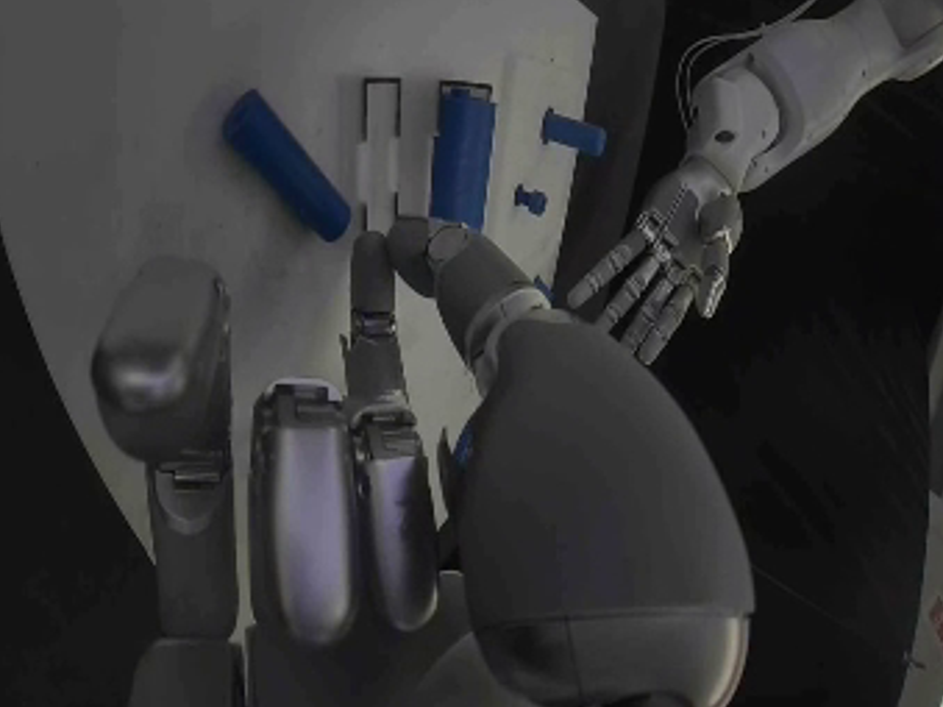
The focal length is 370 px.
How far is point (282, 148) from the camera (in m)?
0.10
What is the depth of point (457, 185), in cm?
15.7
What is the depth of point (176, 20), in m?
0.07
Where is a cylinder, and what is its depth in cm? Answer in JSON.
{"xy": [287, 162], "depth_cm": 10.6}
